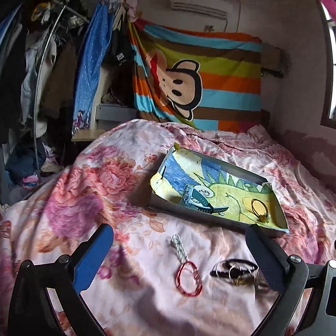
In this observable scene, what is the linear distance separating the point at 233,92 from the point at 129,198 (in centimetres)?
172.8

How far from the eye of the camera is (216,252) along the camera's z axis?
0.244 metres

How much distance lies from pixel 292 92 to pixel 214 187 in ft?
6.064

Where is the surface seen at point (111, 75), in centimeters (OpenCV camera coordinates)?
(-56.9, -91.0, 130.1)

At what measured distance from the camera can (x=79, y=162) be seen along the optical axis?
41.2 cm

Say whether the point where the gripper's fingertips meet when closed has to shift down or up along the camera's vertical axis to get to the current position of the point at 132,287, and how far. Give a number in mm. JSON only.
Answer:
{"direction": "down", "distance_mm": 104}

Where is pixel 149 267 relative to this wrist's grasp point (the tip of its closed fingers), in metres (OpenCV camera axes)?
(-0.038, 0.098, 0.070)

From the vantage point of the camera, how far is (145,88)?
1261 mm

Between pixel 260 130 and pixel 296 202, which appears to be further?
pixel 260 130

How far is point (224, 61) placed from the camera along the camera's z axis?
1.409 m

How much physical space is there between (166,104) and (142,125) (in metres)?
0.820

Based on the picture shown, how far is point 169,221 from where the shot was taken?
292mm

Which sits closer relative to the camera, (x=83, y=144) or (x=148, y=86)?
(x=83, y=144)

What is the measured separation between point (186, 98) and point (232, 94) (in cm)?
53.4

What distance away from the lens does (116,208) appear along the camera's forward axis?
306 mm

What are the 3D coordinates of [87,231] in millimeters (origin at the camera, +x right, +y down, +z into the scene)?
(-131, 98, 217)

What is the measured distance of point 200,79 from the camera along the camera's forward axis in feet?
4.898

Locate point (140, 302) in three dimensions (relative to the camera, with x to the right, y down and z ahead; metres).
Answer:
(-0.038, 0.161, 0.140)

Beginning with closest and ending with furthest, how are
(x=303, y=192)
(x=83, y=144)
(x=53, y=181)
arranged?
(x=53, y=181) < (x=303, y=192) < (x=83, y=144)

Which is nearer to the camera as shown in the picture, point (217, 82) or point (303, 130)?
point (303, 130)

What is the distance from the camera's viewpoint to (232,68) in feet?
4.766

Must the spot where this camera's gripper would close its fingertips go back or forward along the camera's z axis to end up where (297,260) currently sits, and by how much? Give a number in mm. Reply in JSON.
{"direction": "back", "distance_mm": 76}

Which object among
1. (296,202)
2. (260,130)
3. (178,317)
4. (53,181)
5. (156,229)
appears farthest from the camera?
(260,130)

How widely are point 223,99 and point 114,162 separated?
156.4 centimetres

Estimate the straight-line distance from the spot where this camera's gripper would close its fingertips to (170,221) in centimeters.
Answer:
17.5

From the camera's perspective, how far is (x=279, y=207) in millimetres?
369

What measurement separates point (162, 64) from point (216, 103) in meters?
0.720
